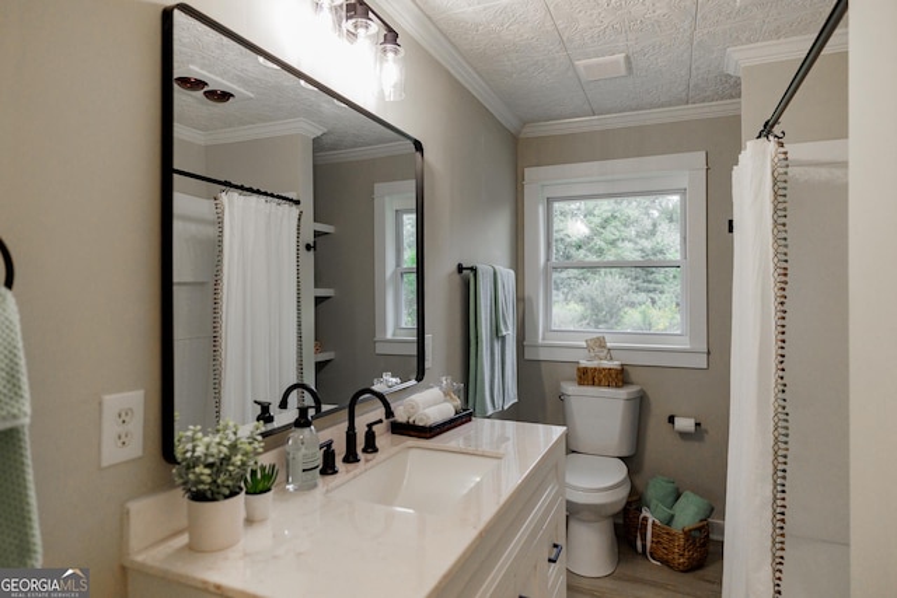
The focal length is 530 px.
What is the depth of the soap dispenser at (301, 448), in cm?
123.3
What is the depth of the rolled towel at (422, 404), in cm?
179.6
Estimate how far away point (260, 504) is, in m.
1.06
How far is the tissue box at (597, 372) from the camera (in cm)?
304.1
